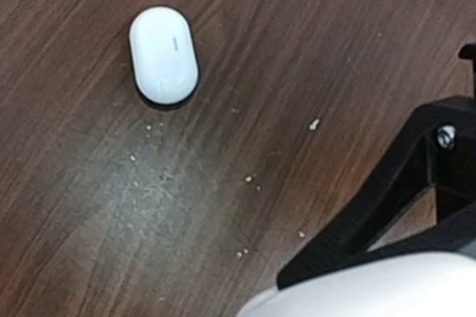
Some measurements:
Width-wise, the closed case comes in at 4 centimetres.
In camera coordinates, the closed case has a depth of 27 centimetres.
